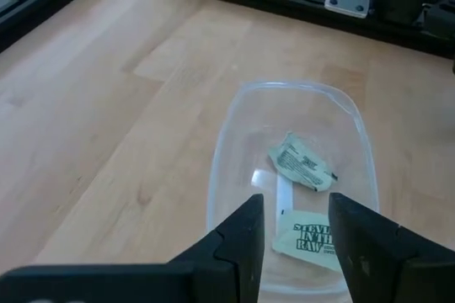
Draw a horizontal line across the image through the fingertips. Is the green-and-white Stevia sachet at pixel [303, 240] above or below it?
below
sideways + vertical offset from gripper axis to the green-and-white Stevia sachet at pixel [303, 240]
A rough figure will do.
1 centimeter to the right and 5 centimeters down
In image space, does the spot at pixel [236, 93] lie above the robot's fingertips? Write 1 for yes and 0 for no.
1
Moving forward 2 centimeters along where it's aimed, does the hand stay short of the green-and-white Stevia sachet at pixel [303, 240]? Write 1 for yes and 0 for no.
1
